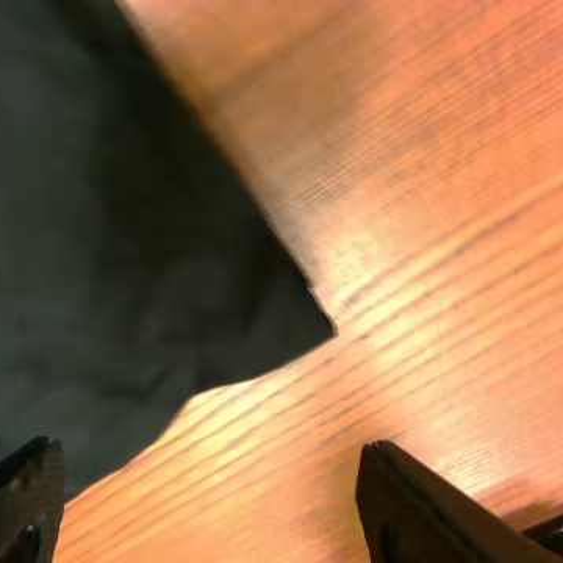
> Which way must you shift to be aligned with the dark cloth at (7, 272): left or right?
Left
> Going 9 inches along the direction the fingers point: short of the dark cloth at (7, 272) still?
No
